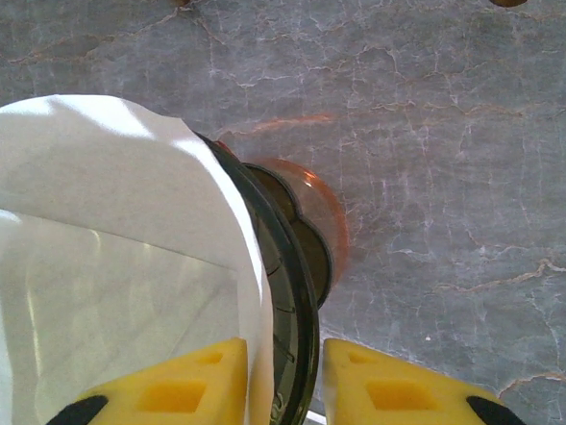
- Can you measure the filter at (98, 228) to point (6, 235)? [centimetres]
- About 2.5 centimeters.
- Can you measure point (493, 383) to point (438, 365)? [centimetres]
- About 3.3 centimeters.
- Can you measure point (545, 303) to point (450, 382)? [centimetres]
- About 19.6 centimeters.
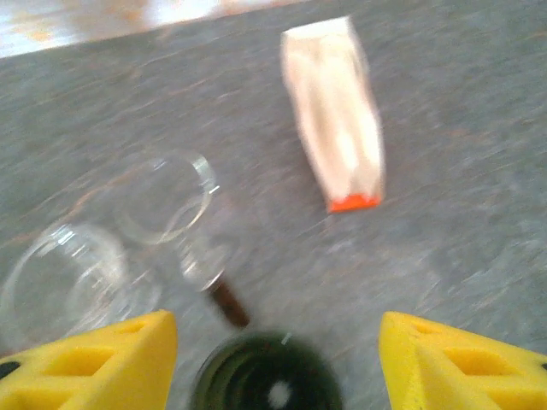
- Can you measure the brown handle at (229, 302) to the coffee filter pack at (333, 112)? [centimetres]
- About 17.9 centimeters.
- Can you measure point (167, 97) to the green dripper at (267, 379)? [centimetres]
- About 36.0 centimeters.
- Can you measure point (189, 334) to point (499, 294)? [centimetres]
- About 29.3 centimeters.
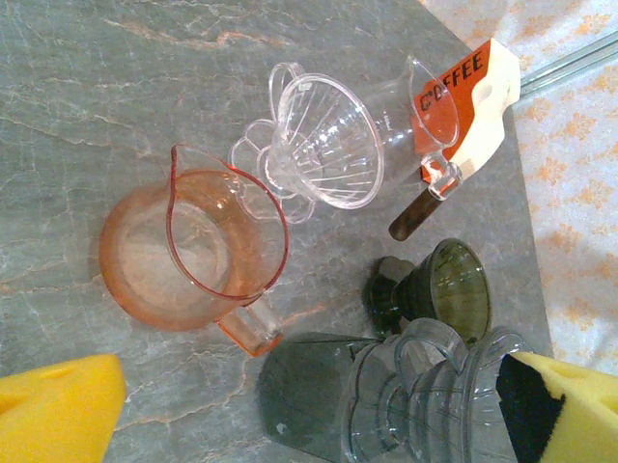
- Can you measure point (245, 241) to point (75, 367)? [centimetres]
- About 21.6 centimeters.
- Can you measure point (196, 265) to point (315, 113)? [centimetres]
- About 15.4 centimeters.
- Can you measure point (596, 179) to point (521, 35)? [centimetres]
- About 30.3 centimeters.
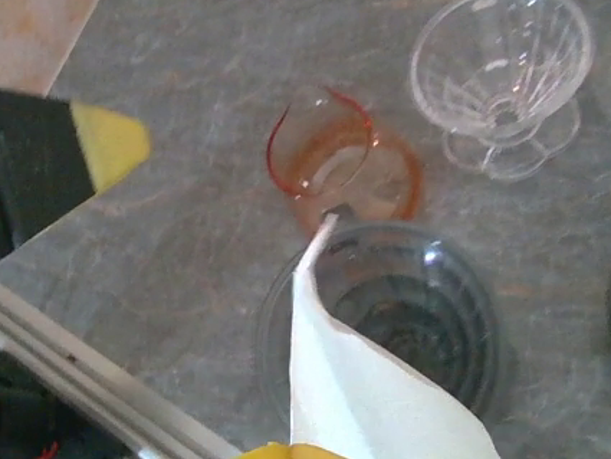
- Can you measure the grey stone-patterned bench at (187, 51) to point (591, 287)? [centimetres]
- About 43.8 centimeters.
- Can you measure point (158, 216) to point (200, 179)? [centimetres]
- About 5.4 centimeters.
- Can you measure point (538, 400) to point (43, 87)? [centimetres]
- About 62.5 centimeters.
